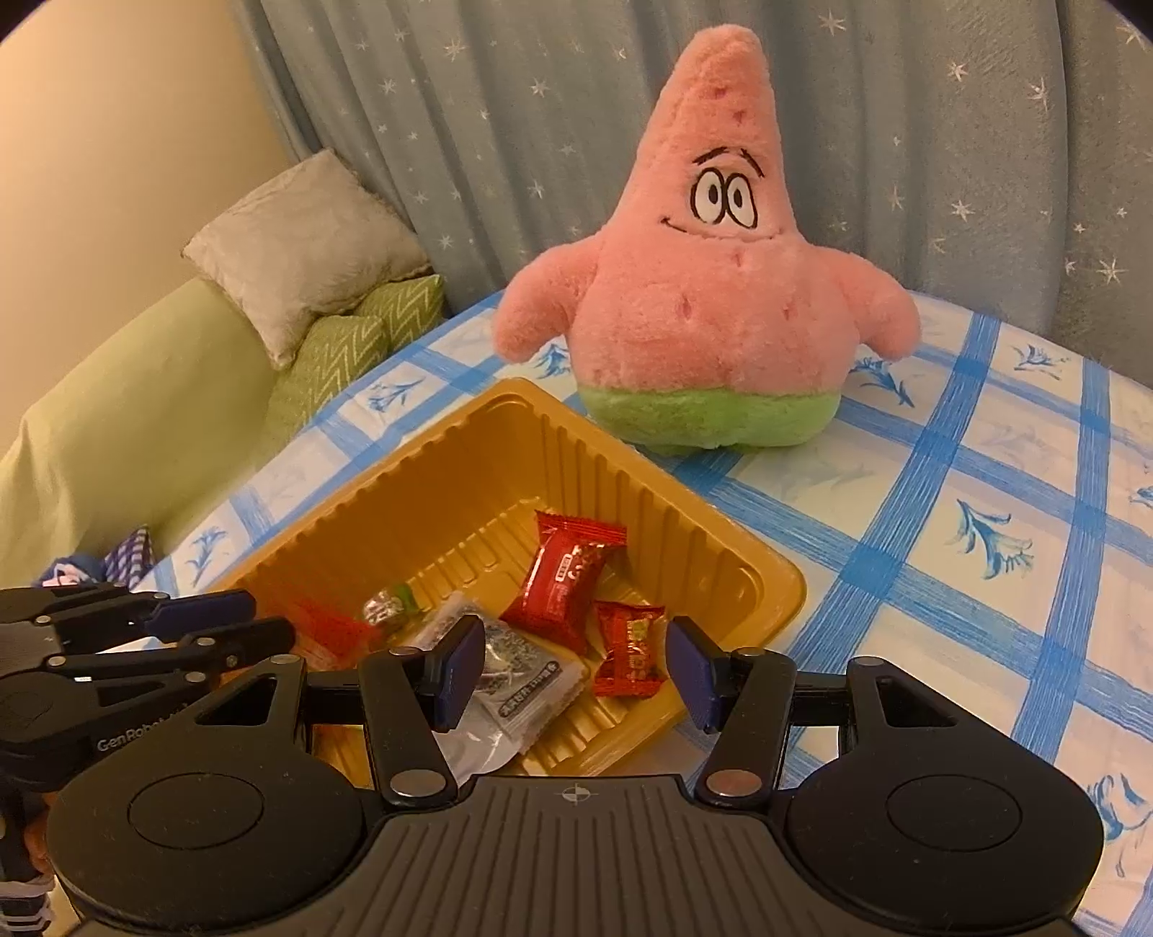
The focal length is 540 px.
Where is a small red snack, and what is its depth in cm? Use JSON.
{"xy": [554, 600], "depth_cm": 24.6}
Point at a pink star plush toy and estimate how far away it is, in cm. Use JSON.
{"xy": [706, 323], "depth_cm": 23.3}
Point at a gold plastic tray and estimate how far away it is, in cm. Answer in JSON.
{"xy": [438, 518], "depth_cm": 31.0}
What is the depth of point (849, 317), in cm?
25.1
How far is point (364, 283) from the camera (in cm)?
100.1
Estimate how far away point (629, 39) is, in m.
0.439
